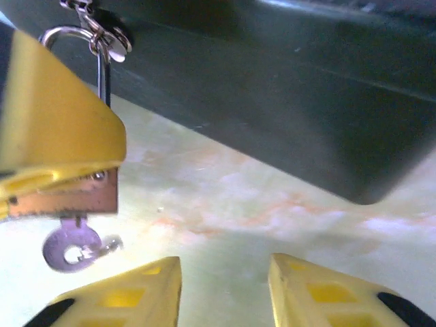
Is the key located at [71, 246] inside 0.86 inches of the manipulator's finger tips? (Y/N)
N
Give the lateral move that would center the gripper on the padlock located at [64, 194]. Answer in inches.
left 1.9
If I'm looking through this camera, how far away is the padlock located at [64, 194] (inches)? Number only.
3.1
